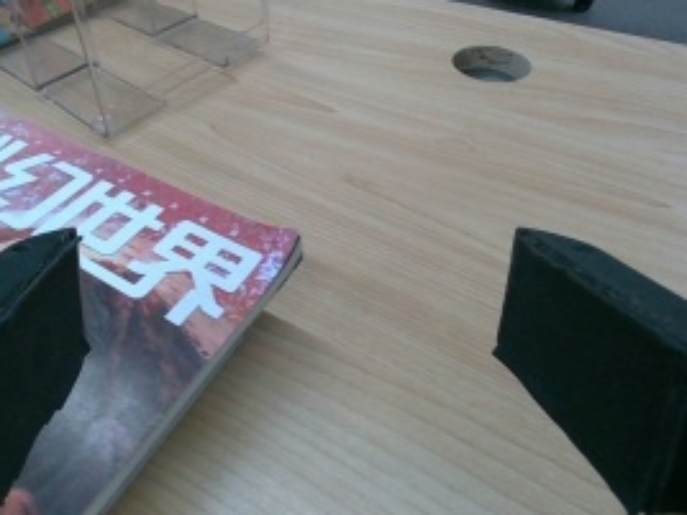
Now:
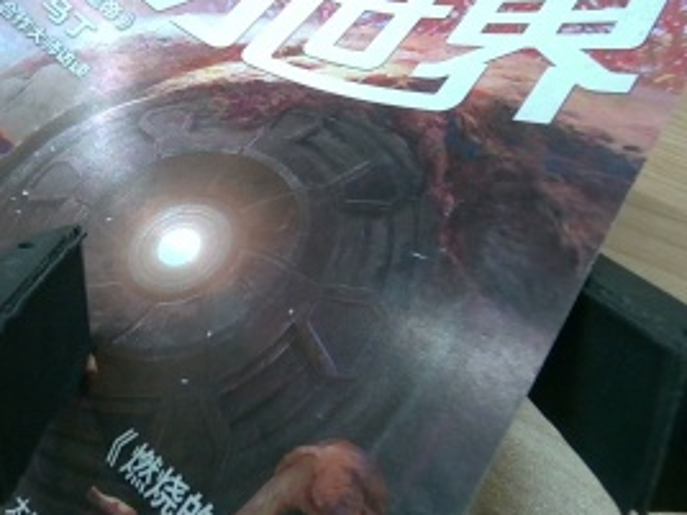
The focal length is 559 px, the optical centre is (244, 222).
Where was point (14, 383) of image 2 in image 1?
on the gripper
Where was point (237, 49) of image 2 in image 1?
[29, 231]
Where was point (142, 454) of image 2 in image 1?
out of view
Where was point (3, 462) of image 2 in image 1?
on the gripper
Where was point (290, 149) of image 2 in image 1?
hidden
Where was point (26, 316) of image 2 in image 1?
on the gripper
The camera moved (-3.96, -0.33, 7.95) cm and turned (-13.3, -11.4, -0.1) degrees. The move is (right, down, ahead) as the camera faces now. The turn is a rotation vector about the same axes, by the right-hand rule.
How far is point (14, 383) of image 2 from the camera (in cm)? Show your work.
Same point in image 1: it moves with the camera, so can't triangulate
Depth by eye ≈ 6.7 cm
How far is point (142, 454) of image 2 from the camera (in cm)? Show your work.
Same point in image 1: out of view, so can't triangulate
Depth by eye ≈ 7.7 cm
